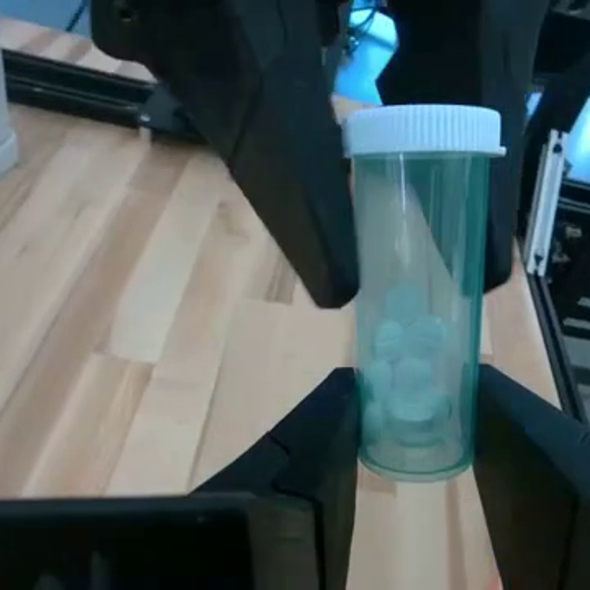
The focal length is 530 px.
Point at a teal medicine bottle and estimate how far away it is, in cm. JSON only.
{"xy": [413, 312], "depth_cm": 8.9}
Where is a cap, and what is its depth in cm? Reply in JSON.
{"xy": [423, 135], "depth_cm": 8.0}
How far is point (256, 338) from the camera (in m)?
0.42
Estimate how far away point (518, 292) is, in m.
0.53
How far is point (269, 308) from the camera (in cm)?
44.1
